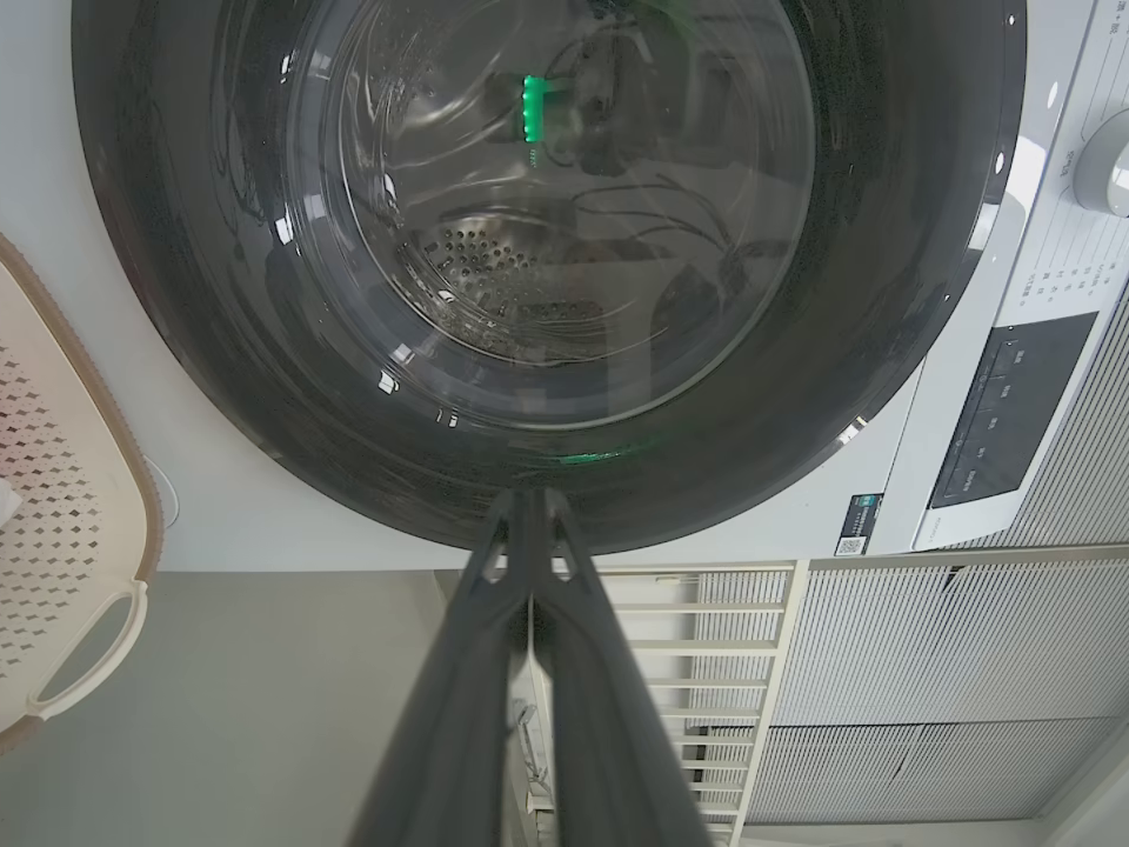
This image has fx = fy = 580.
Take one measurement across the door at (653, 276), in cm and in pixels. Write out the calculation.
Actual size ≈ 45.4 cm
Edge pixels: (128, 276), (953, 276)
Size in the image = 953 - 128 = 825 px
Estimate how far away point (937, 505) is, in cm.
41.5
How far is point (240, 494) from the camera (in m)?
0.466
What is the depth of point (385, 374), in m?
0.385
